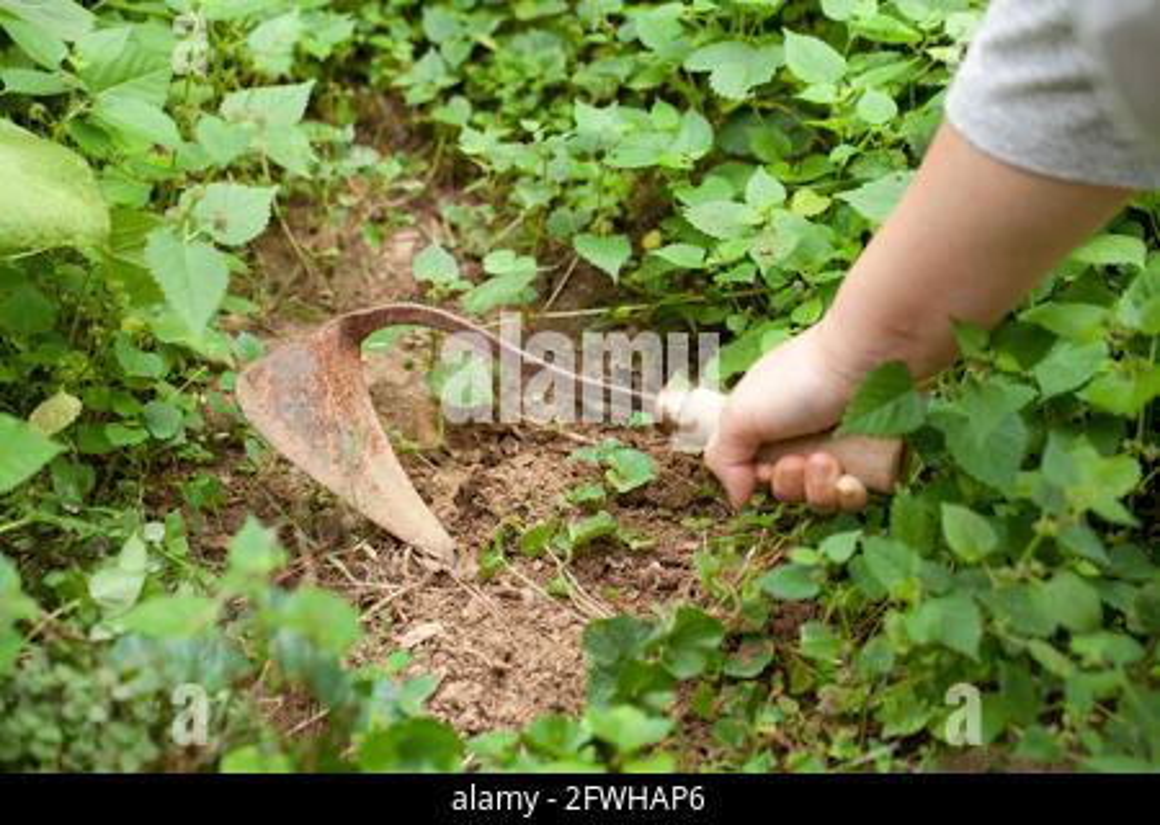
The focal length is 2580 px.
From where this photo was taken, how far away is the green leaf at <986, 429>?

Approximately 1051mm.

Can u tell how long the wooden handle at <844, 449> is

115mm.

What is the longest dimension of the garden tool at <367, 465>?

310mm, roughly.

Quick one: is the garden tool at <367, 465> under 90mm wide? Return a boolean.

False

The green leaf at <986, 429> less wide than 70mm? Return a boolean.

True

